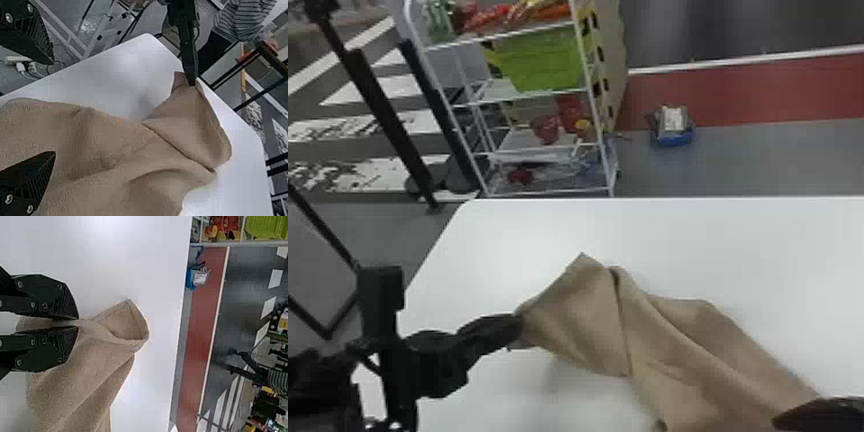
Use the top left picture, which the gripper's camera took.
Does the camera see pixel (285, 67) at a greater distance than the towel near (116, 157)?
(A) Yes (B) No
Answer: (A) Yes
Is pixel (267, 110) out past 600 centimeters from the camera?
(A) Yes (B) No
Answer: (B) No
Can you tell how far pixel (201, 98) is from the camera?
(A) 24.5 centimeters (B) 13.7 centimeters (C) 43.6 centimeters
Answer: (C) 43.6 centimeters
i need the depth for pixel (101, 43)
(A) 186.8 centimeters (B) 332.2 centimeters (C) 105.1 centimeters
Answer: (A) 186.8 centimeters
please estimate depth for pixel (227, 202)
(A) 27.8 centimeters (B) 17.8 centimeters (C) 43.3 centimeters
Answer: (C) 43.3 centimeters
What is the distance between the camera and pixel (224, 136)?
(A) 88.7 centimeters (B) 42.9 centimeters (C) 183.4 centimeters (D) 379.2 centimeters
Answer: (B) 42.9 centimeters
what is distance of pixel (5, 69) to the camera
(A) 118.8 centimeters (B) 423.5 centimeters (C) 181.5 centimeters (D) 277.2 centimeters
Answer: (A) 118.8 centimeters
